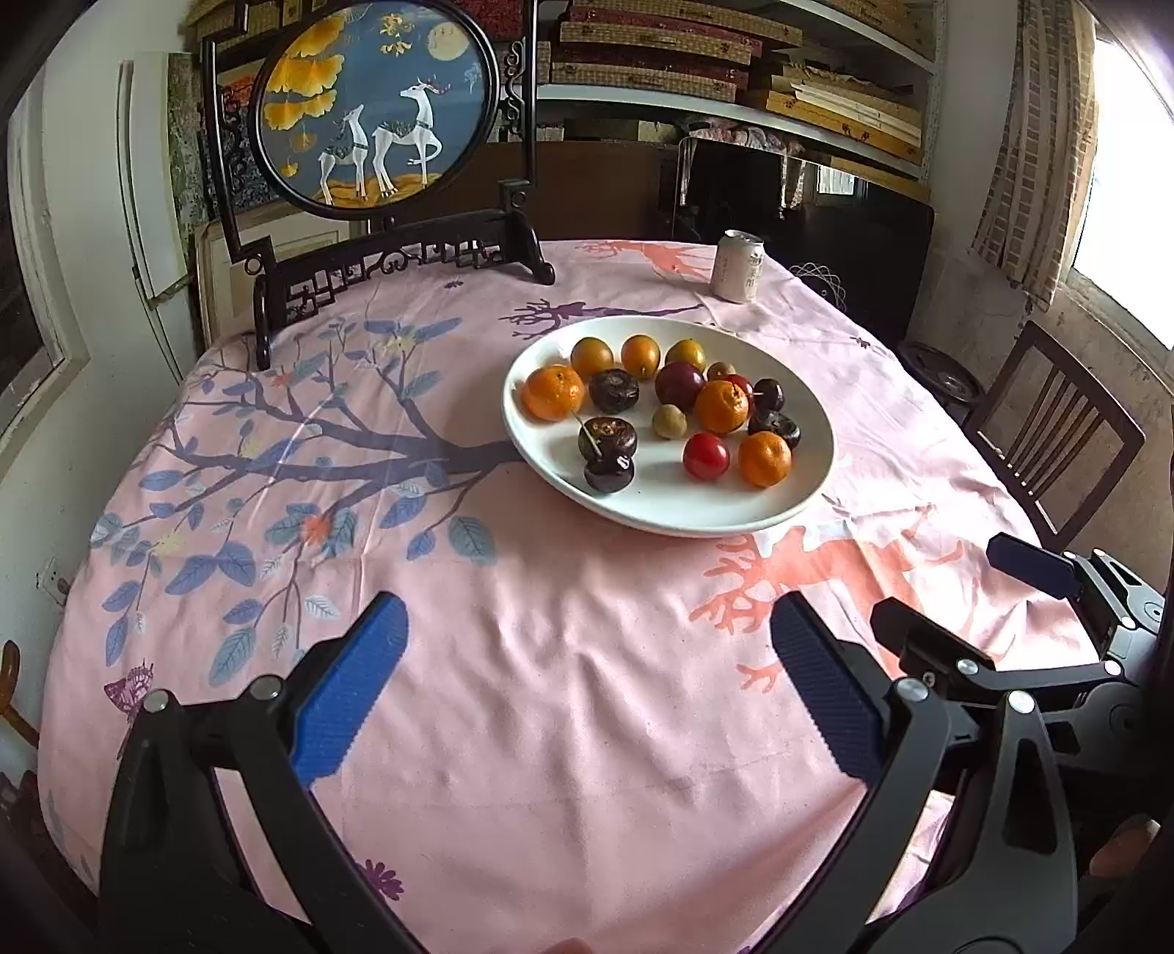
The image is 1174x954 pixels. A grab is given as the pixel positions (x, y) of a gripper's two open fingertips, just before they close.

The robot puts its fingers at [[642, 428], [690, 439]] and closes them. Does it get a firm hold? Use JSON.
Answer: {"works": true}

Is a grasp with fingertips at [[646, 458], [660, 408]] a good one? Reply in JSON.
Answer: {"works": false, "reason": "blocked"}

